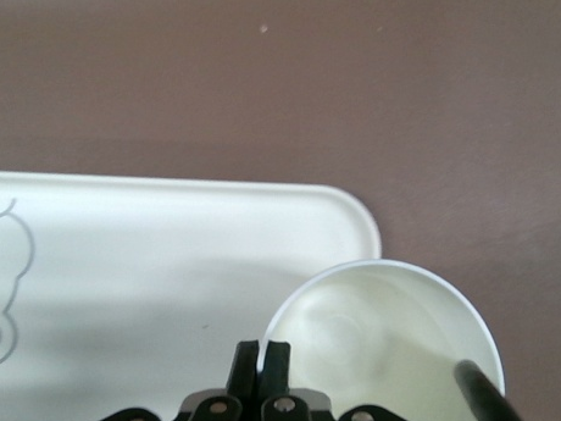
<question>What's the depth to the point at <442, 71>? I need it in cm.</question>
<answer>25.9 cm</answer>
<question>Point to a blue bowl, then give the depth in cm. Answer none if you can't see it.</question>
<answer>none</answer>
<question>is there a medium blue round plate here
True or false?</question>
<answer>false</answer>
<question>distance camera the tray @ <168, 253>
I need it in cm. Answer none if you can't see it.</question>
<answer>25.5 cm</answer>
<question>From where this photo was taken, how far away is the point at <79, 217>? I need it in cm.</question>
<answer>25.9 cm</answer>
